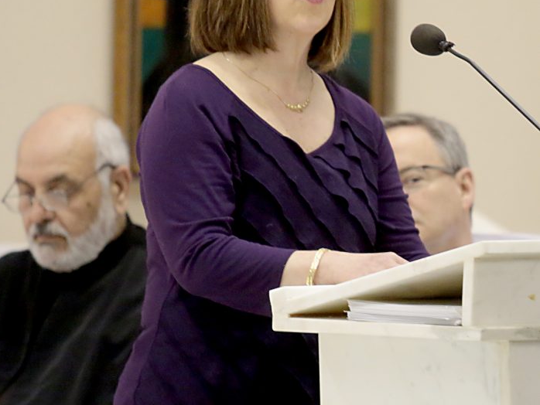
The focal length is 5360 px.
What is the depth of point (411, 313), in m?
6.79
